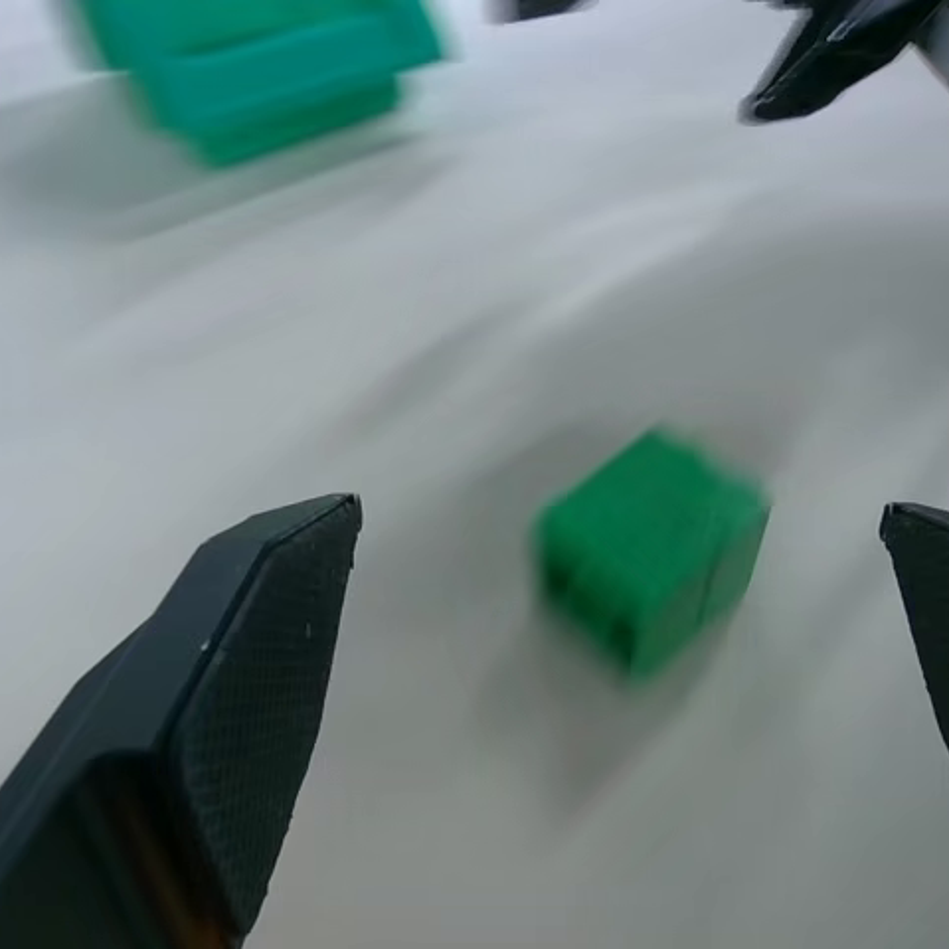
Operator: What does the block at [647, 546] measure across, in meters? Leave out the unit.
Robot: 0.047
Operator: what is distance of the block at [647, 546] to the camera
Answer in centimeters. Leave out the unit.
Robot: 15.6
